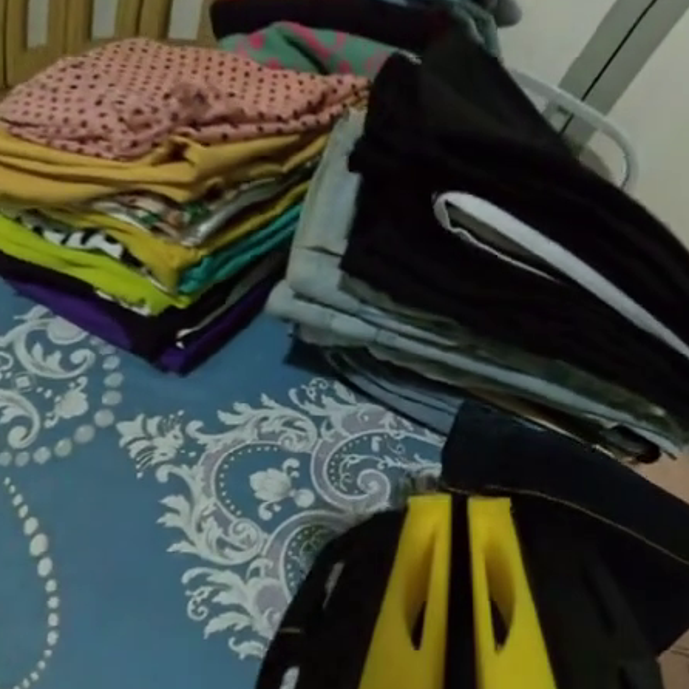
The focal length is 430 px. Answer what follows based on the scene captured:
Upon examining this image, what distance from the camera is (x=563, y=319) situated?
0.26 metres

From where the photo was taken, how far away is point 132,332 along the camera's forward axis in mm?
373

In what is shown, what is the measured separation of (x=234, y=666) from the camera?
0.24 m

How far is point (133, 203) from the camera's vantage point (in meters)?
0.30

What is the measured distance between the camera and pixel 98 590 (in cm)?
26.8

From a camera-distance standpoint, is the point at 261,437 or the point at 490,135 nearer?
the point at 490,135

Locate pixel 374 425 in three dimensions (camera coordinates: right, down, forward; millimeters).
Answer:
(27, 74, 401)

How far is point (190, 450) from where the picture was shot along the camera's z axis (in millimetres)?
355

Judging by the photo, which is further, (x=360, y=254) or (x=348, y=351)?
(x=348, y=351)

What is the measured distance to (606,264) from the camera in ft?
0.81

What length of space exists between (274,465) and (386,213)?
0.21 meters

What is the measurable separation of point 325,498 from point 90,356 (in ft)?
0.88

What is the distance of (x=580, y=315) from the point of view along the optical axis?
0.26 meters

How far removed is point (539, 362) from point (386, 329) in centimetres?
11.0

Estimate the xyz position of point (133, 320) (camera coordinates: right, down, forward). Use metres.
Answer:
(-0.178, -0.031, 0.365)

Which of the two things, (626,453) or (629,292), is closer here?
(629,292)

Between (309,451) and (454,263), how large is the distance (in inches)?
7.90

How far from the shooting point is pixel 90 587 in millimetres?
269

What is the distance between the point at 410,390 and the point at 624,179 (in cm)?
72.1

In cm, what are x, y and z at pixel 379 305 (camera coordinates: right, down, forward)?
(2.2, -2.6, 29.8)

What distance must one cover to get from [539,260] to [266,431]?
25.5 centimetres
